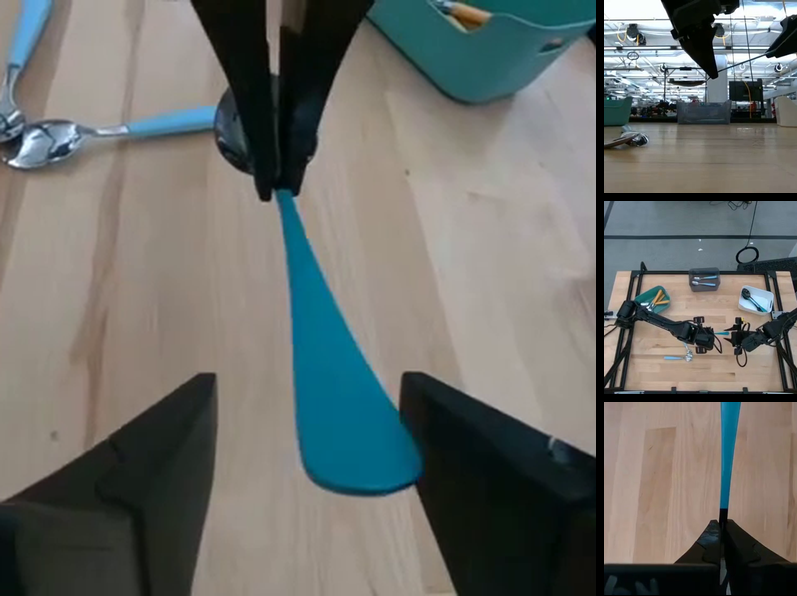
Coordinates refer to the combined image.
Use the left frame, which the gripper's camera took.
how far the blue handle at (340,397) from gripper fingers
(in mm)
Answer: Right now, the blue handle at (340,397) is 10 mm from the gripper tips.
